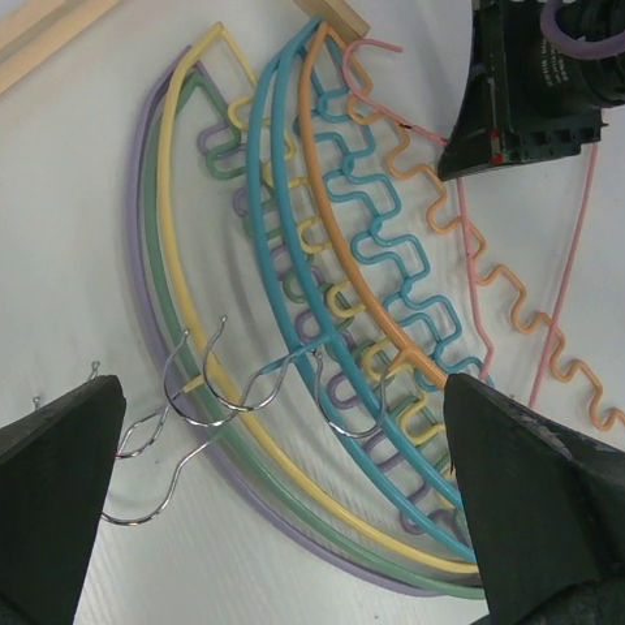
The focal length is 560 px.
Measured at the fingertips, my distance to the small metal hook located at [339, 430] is 186 mm.
